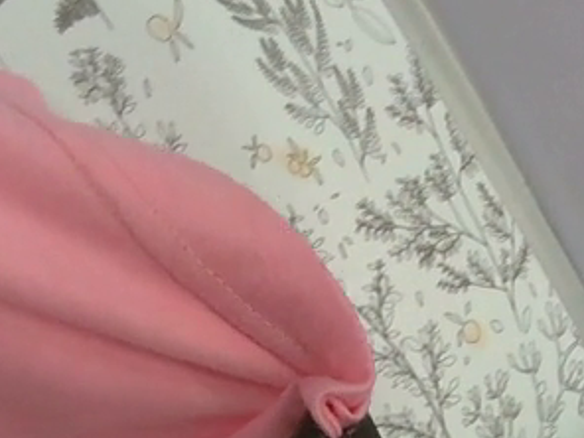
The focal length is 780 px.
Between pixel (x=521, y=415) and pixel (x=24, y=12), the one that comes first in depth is pixel (x=24, y=12).
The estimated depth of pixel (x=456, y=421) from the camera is 29 cm.
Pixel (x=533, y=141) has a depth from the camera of 34 cm.
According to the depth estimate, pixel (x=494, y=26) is 32 cm from the camera.
